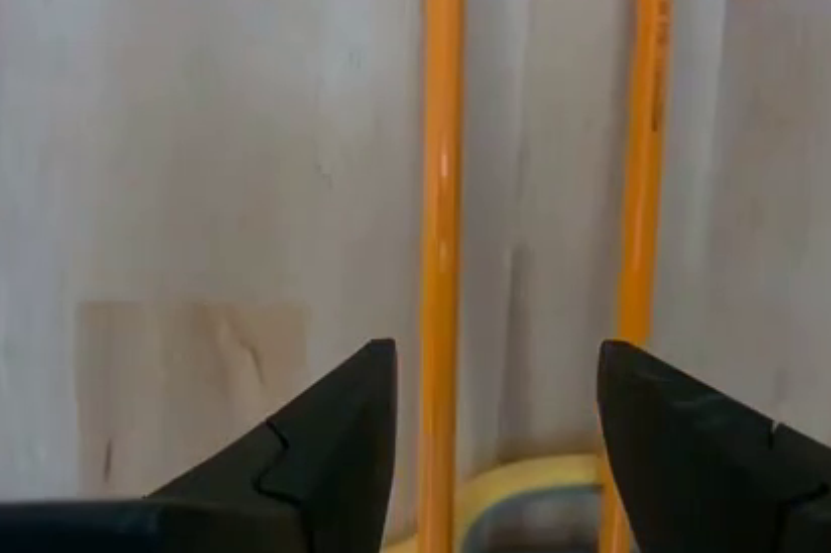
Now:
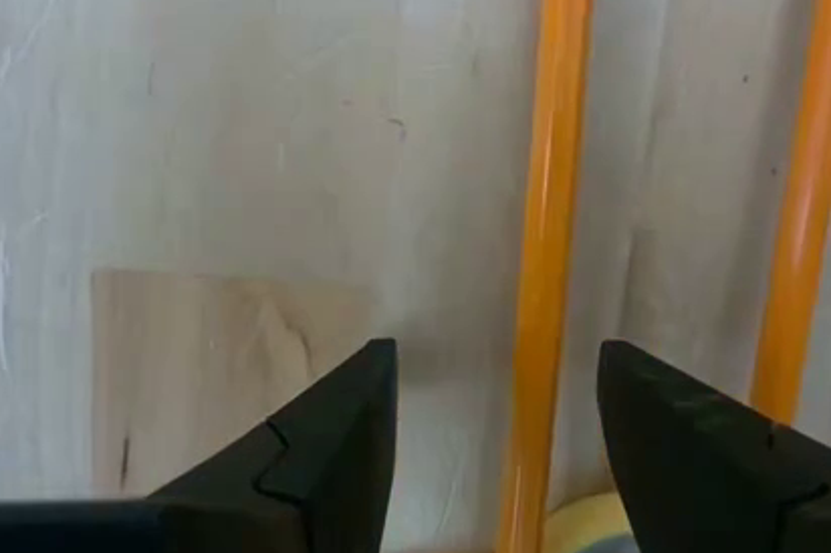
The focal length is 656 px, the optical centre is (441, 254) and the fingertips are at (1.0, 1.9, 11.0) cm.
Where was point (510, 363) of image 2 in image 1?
[418, 360]
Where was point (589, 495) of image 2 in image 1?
[493, 467]
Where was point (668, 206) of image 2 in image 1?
[537, 225]
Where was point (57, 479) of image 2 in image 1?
[49, 481]
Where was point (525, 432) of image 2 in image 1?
[434, 419]
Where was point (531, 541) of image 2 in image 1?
[444, 510]
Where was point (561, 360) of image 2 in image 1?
[458, 355]
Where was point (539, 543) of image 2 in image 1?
[451, 511]
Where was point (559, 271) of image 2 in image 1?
[451, 280]
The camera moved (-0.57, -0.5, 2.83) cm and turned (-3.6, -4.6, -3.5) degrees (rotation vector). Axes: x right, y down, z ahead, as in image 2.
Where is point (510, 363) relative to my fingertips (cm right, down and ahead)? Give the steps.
Same point in image 1: (418, 360)
Lens distortion: small
With the camera's turn undone = (418, 360) rotated by (3.6, 4.6, 3.5) degrees = (466, 318)
Parallax in y = 318 − 363 = -45 px
Pixels from centre = 318 − 254 = 64 px
Depth = (focal length × move down − pixels from centre × move ahead) ÷ parallax = (656 × (-0.5) − 64 × 2.83) ÷ (-45) = (-328 − 181.12) ÷ (-45) = -509.12 ÷ (-45) = 11.3 cm
Right of the camera = (x − centre x) × depth ÷ focal length = (510 − 441) × 11.3 ÷ 656 = 1.2 cm
Down from the camera = (y − centre y) × depth ÷ focal length = (363 − 254) × 11.3 ÷ 656 = 1.9 cm
Offset = (right, down, depth) − fingertips = (1.2, 1.9, 11.3) − (1.0, 1.9, 11.0) = (0.2, 0.0, 0.3) cm
Between the fingers? yes
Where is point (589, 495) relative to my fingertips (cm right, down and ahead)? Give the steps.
Same point in image 1: (493, 467)
Lens distortion: small
With the camera's turn undone = (493, 467) rotated by (3.6, 4.6, 3.5) degrees = (533, 428)
Parallax in y = 428 − 495 = -67 px
Pixels from centre = 428 − 254 = 174 px
Depth = (focal length × move down − pixels from centre × move ahead) ÷ parallax = (656 × (-0.5) − 174 × 2.83) ÷ (-67) = (-328 − 492.42) ÷ (-67) = -820.42 ÷ (-67) = 12.2 cm
Right of the camera = (x − centre x) × depth ÷ focal length = (589 − 441) × 12.2 ÷ 656 = 2.8 cm
Down from the camera = (y − centre y) × depth ÷ focal length = (495 − 254) × 12.2 ÷ 656 = 4.5 cm
Offset = (right, down, depth) − fingertips = (2.8, 4.5, 12.2) − (1.0, 1.9, 11.0) = (1.8, 2.6, 1.2) cm
Between the fingers? no
